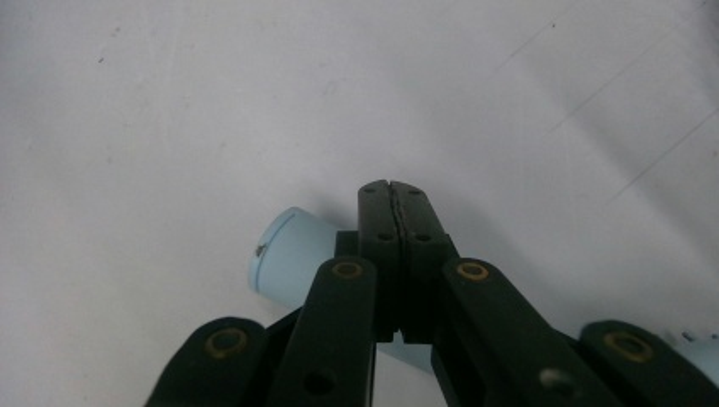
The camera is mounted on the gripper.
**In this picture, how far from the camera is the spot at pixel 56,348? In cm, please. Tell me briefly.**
Approximately 14.4 cm.

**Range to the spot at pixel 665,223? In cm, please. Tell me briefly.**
Roughly 12.3 cm from the viewpoint.

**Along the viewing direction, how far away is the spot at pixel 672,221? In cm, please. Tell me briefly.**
Around 12.2 cm.

